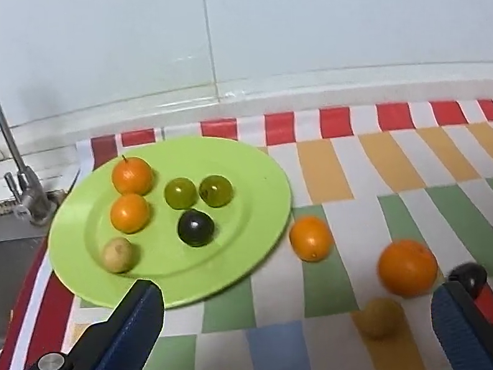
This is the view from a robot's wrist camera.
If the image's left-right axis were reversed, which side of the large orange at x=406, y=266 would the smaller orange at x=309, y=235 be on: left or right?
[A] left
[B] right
B
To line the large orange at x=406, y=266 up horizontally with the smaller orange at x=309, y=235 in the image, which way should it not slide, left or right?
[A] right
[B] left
A
